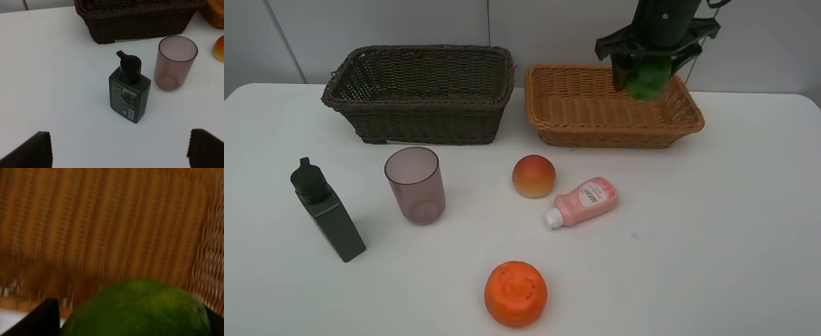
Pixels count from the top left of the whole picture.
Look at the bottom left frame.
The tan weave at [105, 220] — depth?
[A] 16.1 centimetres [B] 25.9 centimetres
[B] 25.9 centimetres
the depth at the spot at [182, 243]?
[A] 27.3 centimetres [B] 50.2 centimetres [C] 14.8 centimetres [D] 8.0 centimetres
[A] 27.3 centimetres
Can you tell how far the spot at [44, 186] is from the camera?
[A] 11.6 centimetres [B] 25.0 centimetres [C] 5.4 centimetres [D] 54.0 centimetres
[B] 25.0 centimetres
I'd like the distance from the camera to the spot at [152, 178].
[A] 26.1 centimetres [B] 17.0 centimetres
[A] 26.1 centimetres
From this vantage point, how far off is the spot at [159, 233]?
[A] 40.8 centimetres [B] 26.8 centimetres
[B] 26.8 centimetres
